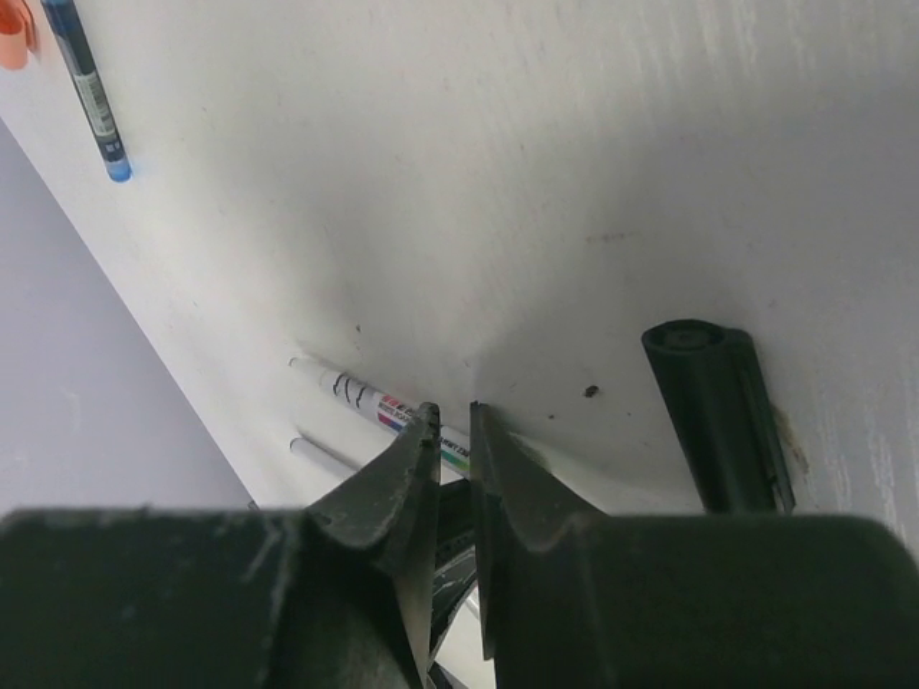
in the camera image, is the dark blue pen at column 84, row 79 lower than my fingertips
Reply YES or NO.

NO.

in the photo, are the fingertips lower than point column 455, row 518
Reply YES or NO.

NO.

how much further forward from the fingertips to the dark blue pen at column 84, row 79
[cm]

15.1cm or so.

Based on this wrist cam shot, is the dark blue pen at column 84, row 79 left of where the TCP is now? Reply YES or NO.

YES

